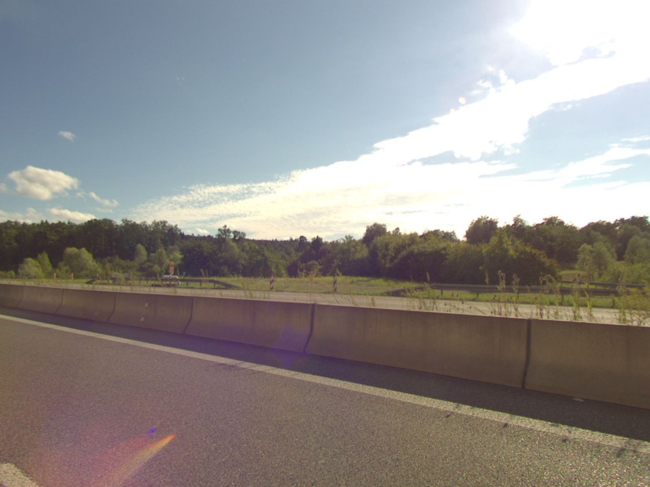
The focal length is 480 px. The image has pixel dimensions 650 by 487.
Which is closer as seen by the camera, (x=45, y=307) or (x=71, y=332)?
(x=71, y=332)

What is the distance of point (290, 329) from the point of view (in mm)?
8278

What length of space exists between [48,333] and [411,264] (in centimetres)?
3918

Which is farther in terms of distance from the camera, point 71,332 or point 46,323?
point 46,323

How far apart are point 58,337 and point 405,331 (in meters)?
7.74

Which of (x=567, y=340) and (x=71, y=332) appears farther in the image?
(x=71, y=332)

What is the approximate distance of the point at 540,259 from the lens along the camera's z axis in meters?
36.4

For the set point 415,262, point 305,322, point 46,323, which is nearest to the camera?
point 305,322

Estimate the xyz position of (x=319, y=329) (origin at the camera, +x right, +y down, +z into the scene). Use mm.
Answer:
(-92, 1396, 7925)

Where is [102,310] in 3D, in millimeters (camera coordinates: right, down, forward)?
(-6122, 1802, 12807)

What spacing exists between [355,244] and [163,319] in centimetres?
5975

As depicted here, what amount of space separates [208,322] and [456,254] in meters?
33.8

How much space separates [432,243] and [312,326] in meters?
44.2

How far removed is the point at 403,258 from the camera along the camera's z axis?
49.2m

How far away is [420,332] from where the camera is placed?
679cm

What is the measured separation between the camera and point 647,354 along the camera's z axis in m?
5.10

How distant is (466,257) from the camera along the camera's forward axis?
133 feet

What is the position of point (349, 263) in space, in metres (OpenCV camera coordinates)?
(3.59, 2.86, 69.41)

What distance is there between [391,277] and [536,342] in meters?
50.3

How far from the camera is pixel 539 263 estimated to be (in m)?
36.3

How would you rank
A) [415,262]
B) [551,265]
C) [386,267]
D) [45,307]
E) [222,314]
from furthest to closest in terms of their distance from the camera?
[386,267] > [415,262] > [551,265] > [45,307] > [222,314]

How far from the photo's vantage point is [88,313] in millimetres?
13258

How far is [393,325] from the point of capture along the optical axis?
279 inches
